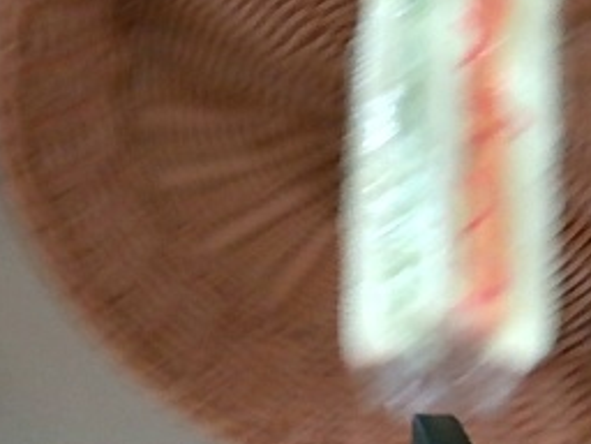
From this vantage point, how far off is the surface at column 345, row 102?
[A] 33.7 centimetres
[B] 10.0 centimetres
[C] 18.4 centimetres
[A]
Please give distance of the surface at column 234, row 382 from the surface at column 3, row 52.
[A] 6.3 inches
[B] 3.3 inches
[A]
